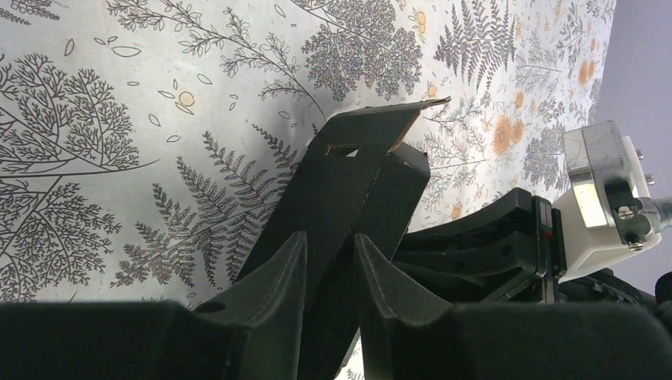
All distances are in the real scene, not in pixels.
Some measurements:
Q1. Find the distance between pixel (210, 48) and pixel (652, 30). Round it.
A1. 78cm

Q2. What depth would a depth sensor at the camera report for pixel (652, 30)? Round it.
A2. 60cm

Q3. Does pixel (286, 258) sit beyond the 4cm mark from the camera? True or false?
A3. true

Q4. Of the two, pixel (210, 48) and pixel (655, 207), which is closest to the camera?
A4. pixel (655, 207)

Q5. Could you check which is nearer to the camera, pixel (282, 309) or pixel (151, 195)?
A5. pixel (282, 309)

